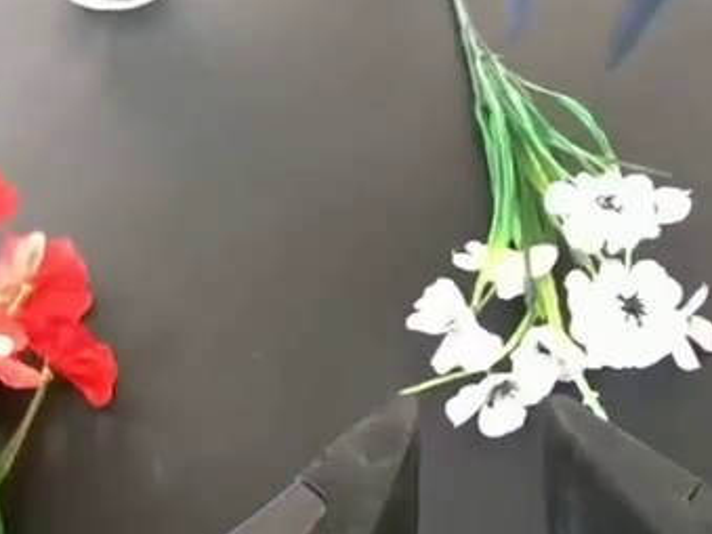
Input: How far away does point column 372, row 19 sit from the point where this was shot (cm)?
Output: It's roughly 35.5 centimeters from the lens.
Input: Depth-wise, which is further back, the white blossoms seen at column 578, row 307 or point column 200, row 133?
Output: point column 200, row 133
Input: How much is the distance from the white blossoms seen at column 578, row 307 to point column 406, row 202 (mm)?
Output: approx 86 millimeters
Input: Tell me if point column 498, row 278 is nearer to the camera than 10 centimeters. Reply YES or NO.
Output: NO.
